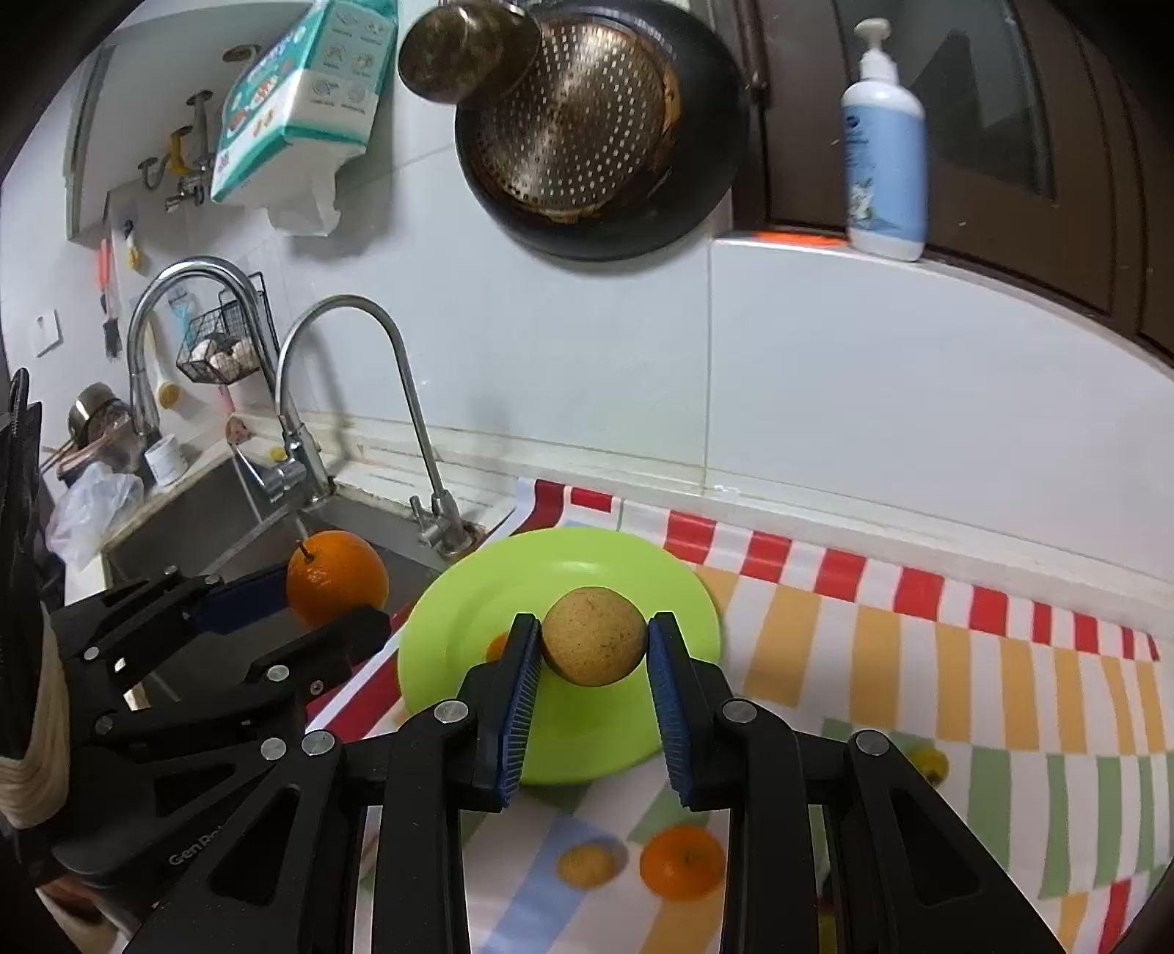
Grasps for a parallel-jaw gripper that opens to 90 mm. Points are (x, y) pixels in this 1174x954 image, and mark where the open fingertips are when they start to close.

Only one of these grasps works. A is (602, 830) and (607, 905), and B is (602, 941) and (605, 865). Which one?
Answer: A

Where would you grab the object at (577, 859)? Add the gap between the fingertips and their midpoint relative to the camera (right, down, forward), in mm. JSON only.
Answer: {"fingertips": [[544, 888], [630, 845]], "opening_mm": 50, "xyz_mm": [-3, 183, 174]}

